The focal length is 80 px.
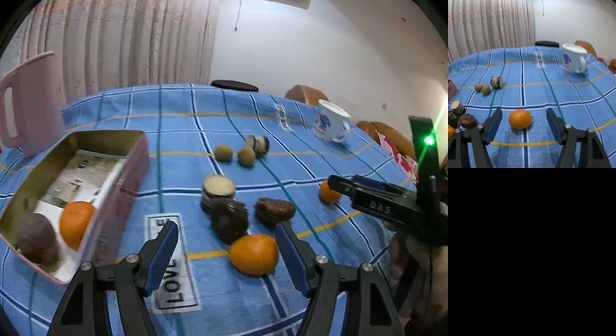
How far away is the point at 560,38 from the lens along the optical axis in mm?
2058

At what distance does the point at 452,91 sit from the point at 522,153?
285mm

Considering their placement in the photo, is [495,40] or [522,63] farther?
[495,40]

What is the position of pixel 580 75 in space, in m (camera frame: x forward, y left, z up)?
(0.287, -0.192, 0.037)

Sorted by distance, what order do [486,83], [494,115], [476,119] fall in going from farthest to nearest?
[486,83]
[476,119]
[494,115]

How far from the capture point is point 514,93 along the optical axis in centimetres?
20.7

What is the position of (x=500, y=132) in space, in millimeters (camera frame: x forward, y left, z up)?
(124, 55, -88)

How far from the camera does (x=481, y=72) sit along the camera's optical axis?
0.309 m

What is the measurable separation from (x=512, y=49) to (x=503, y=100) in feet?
0.888

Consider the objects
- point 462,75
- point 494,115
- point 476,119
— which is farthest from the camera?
point 462,75

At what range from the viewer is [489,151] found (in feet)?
0.294

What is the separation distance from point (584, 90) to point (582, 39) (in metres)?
2.359

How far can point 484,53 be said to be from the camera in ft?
1.206

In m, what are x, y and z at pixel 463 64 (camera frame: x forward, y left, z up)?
(0.352, 0.392, 0.120)

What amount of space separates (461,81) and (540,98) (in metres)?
0.325

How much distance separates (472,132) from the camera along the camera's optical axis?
0.175ft

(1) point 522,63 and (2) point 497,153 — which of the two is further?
(1) point 522,63

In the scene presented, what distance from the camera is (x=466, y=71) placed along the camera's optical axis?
1.076 ft

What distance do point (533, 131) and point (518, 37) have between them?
6.623 ft

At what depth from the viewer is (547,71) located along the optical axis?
30.1 cm

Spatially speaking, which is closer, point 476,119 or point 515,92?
point 476,119

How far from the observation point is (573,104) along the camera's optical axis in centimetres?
17.9

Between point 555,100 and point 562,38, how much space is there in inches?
95.92
